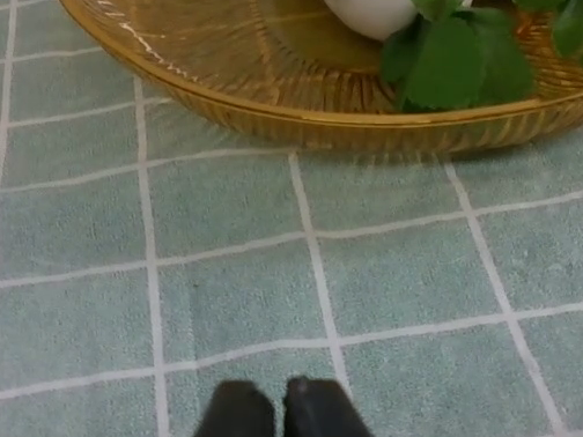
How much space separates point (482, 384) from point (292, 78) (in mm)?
142

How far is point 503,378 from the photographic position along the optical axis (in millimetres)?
264

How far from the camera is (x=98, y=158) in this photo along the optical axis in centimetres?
33.8

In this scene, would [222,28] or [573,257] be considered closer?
[573,257]

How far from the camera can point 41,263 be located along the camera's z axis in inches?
12.03

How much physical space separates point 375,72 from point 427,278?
0.098 meters

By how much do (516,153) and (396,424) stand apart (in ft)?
0.357

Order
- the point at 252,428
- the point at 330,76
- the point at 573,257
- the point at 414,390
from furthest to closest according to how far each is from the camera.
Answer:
the point at 330,76, the point at 573,257, the point at 414,390, the point at 252,428

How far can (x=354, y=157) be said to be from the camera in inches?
12.90

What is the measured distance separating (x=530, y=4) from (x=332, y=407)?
0.265 m

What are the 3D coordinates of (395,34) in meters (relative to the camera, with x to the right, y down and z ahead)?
(0.034, -0.061, 0.348)

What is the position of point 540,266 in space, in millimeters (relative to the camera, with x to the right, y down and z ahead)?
(69, 13, 291)

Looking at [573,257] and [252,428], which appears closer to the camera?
[252,428]

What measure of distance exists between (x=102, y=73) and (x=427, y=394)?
7.08 inches

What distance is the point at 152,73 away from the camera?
30.8 centimetres

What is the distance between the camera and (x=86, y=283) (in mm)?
298

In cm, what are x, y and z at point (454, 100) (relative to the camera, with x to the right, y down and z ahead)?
(4.7, -3.4, 30.3)

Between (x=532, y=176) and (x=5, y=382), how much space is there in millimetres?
164

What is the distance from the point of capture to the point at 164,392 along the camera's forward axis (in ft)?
0.881

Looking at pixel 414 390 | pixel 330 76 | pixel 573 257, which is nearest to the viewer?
pixel 414 390

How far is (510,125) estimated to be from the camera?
29.2 cm

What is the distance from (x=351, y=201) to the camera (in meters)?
0.315

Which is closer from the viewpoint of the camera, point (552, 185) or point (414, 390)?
point (414, 390)
